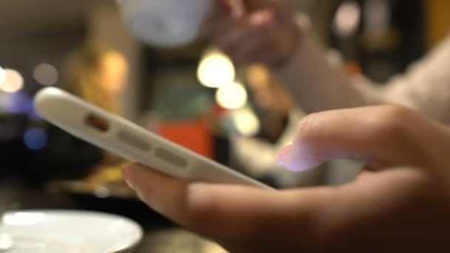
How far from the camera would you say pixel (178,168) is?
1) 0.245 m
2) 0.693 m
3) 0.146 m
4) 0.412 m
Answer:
1
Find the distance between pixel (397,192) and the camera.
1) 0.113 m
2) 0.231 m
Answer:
2
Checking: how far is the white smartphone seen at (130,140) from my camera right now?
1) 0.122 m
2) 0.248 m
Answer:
2
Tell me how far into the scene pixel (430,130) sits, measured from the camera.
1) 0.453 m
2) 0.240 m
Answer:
2
